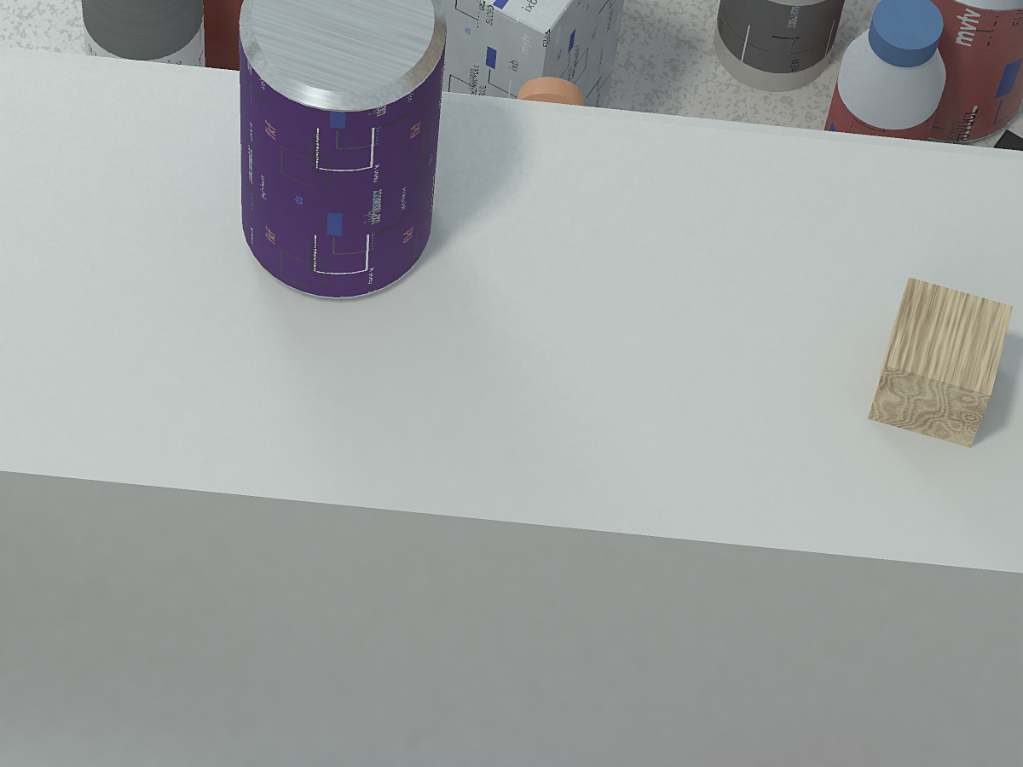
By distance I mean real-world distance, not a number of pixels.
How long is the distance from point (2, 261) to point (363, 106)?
17.0 cm

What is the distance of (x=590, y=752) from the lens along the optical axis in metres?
1.249

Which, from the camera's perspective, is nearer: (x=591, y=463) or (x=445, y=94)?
(x=591, y=463)

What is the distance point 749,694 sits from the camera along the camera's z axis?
3.911 ft

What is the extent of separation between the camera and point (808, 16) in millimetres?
1461

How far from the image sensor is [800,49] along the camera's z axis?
148.3cm

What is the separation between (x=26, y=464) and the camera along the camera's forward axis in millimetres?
1089

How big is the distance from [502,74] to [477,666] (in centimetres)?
26.6

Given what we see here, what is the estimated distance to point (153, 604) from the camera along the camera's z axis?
1.167 metres

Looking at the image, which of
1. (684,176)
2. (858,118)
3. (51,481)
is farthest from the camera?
(858,118)

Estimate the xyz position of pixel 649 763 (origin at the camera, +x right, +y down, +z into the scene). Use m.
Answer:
(0.053, 0.145, 1.253)

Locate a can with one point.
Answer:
[339,138]

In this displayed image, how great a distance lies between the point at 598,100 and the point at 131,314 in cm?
36.0

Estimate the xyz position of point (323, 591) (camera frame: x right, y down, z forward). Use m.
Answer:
(-0.066, 0.073, 1.146)

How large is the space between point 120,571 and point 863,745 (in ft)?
0.944

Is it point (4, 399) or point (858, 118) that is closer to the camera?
point (4, 399)

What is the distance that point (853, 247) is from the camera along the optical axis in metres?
1.153

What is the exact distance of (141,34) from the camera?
136.4cm
